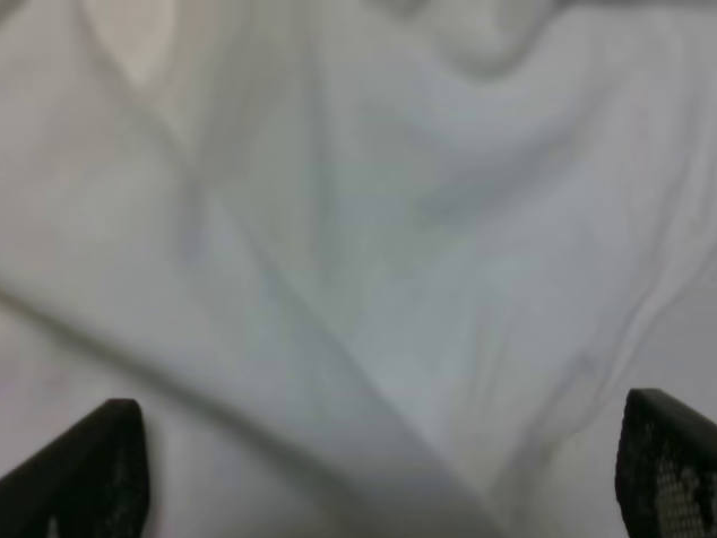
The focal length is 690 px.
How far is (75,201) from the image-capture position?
0.14 meters

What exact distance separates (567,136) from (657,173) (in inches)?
1.12

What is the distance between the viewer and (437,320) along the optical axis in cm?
16.6

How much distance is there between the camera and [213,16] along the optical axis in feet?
0.46

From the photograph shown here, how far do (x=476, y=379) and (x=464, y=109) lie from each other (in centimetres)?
6.6

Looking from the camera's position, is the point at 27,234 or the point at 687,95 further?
the point at 687,95

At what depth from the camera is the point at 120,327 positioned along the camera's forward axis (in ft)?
0.48

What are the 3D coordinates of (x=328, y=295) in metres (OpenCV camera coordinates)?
(-0.007, 0.006, 0.157)

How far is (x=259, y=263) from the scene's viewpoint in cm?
15.1

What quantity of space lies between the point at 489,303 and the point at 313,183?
2.10 inches

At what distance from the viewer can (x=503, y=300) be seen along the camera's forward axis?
17.0 cm

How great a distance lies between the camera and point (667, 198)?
0.18 meters

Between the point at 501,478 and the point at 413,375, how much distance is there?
0.129 feet

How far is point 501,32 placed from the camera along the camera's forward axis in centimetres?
15.6

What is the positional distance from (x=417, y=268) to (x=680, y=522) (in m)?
0.08

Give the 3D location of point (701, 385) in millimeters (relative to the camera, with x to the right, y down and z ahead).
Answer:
(96, 33, 194)

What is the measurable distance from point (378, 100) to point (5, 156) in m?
0.08

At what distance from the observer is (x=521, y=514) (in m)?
0.18

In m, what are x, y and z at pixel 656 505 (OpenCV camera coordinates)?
(0.050, 0.039, 0.115)
